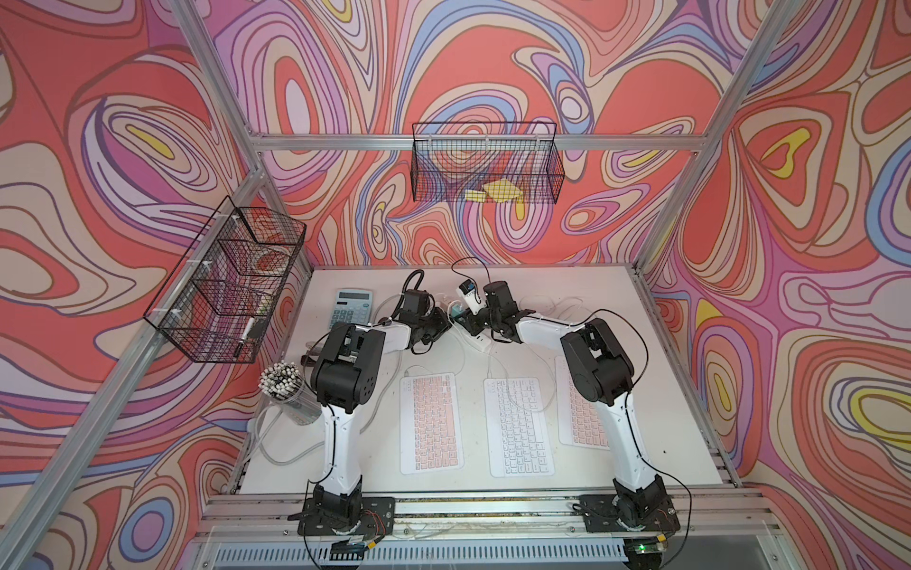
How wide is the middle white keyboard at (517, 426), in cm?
14.8
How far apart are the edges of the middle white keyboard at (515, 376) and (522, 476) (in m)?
0.243
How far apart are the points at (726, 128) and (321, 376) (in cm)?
109.8
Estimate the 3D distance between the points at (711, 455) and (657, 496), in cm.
29.5
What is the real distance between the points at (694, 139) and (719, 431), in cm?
76.7
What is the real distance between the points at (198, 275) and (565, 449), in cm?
89.6
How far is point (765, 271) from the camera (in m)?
0.754
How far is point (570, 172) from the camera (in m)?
1.004
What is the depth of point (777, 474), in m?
0.735
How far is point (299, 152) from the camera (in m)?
0.950
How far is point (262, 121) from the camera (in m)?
0.883
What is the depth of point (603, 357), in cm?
63.6
